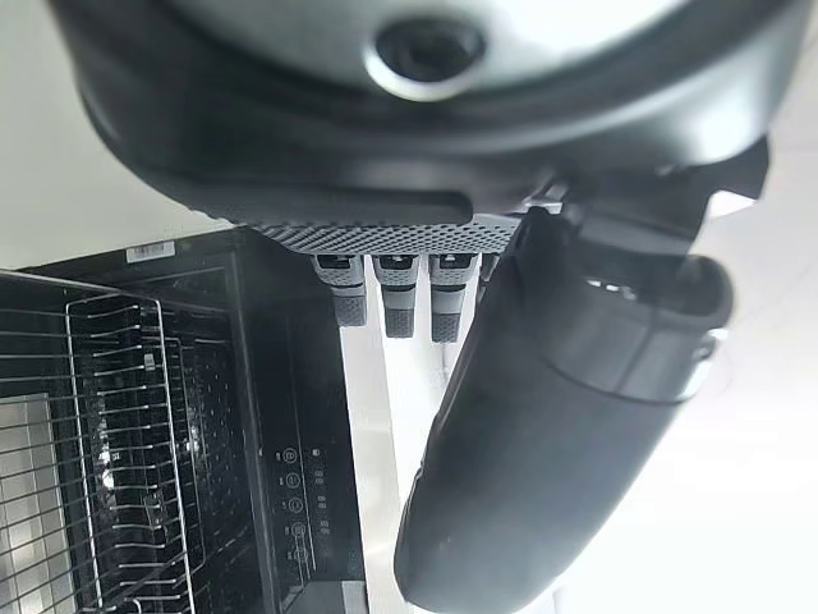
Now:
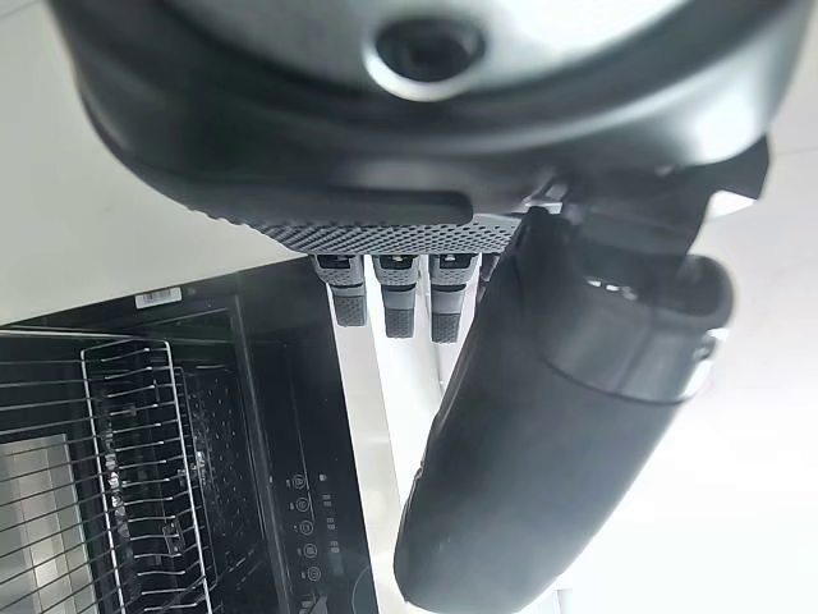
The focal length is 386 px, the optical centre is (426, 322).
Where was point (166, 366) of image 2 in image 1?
[156, 327]
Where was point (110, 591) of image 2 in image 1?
[85, 560]
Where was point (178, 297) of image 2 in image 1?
[171, 252]
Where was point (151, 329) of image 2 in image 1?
[142, 288]
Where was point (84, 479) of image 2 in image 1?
[64, 439]
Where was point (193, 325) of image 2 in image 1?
[187, 289]
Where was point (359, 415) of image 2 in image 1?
[360, 390]
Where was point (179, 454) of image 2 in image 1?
[164, 421]
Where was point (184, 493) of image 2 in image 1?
[168, 462]
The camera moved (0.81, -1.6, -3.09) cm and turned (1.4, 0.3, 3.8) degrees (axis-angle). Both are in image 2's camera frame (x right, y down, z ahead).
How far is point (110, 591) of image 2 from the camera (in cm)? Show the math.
Same point in image 1: (85, 560)
Lens distortion: small
With the camera's turn undone = (85, 560) rotated by (-1.4, -0.3, -3.8) degrees = (93, 597)
Disparity in x = 93 - 110 = -17 px
Pixels from centre = 93 - 426 = -333 px
Depth = (focal length * move right - pixels from centre * move ahead) / disparity = (386 * 0.81 - (-333) * (-3.09)) / (-17) = (312.66 - 1028.97) / (-17) = -716.31 / (-17) = 42.1 cm
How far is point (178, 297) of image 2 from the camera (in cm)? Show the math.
Same point in image 1: (171, 252)
Lens distortion: small
With the camera's turn undone = (171, 252) rotated by (-1.4, -0.3, -3.8) degrees = (165, 279)
Disparity in y = 279 - 297 = -18 px
Pixels from centre = 279 - 322 = -43 px
Depth = (focal length * move down - pixels from centre * move ahead) / disparity = (386 * (-1.6) - (-43) * (-3.09)) / (-18) = (-617.6 - 132.87) / (-18) = -750.47 / (-18) = 41.7 cm
